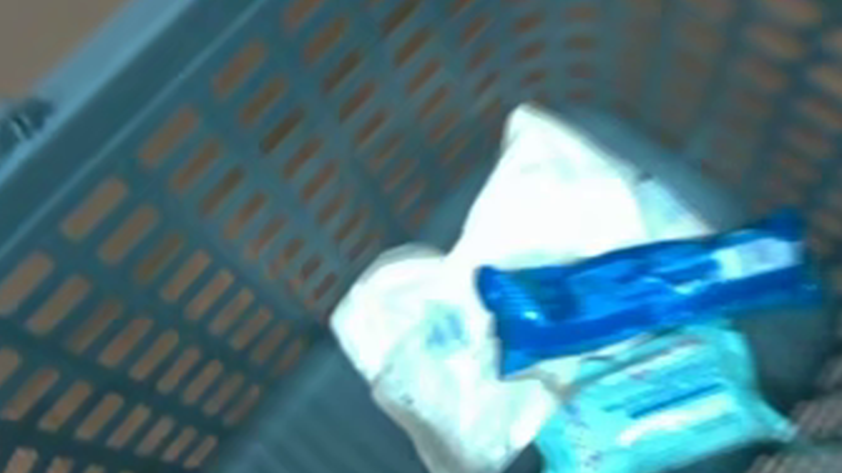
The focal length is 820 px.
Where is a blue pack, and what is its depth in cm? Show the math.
Position in the image: (576, 305)
Edges: (495, 321), (804, 249)
Apparent size = sqrt((804 - 495)^2 + (321 - 249)^2) = 317 px
Real size ≈ 17.1 cm
Depth = focal length * real size / apparent size = 820 * 17.1 / 317 = 44.2 cm
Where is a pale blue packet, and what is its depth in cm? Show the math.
Position in the image: (664, 406)
Edges: (540, 452), (752, 374)
Apparent size = sqrt((752 - 540)^2 + (452 - 374)^2) = 226 px
Real size ≈ 11.9 cm
Depth = focal length * real size / apparent size = 820 * 11.9 / 226 = 43.2 cm
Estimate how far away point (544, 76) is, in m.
0.472
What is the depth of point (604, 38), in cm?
44.8
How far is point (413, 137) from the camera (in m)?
0.415
